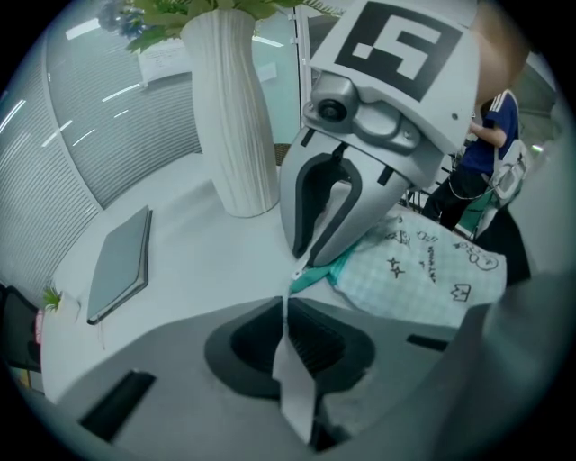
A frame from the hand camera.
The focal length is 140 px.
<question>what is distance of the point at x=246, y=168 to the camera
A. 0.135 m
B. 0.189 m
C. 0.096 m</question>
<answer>A.</answer>
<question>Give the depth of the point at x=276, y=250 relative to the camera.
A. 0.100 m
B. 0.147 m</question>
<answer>B.</answer>
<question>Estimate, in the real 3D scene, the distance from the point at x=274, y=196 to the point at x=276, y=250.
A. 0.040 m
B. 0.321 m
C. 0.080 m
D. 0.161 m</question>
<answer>C.</answer>
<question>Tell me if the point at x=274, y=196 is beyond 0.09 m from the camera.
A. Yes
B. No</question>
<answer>A.</answer>
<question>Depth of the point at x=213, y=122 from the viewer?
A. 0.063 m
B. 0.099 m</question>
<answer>B.</answer>
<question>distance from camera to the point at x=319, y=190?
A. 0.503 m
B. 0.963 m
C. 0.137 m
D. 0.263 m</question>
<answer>C.</answer>
